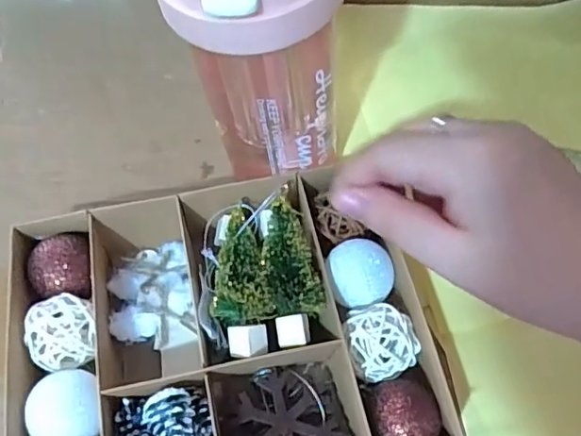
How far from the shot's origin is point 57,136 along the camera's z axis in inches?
15.48

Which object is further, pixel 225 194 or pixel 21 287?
pixel 225 194

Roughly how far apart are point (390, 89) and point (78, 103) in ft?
0.741

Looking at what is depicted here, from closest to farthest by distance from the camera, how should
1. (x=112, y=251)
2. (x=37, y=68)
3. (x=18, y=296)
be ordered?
(x=18, y=296), (x=112, y=251), (x=37, y=68)

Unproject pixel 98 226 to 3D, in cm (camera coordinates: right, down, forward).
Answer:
(-11.0, 0.5, 32.1)

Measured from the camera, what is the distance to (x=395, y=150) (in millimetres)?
235

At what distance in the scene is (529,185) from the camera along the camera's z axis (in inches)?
8.60

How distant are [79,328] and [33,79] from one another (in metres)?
0.221

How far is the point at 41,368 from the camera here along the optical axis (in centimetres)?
28.8

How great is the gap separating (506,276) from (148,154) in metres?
0.252

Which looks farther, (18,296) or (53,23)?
(53,23)

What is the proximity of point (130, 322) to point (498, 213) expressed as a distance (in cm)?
20.2

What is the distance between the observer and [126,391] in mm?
274

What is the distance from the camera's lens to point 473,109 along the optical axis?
391 millimetres

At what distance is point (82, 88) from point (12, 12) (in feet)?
0.327

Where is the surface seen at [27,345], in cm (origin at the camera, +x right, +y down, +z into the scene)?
(-13.4, 6.5, 28.6)

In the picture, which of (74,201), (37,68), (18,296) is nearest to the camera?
(18,296)

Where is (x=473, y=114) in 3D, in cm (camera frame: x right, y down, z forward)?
(12.8, -7.2, 39.1)

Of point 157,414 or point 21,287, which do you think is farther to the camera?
point 21,287

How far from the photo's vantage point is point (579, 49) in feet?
1.398

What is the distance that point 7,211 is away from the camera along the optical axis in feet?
1.190

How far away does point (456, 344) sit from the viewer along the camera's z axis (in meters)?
0.319

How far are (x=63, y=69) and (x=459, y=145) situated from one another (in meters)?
0.319
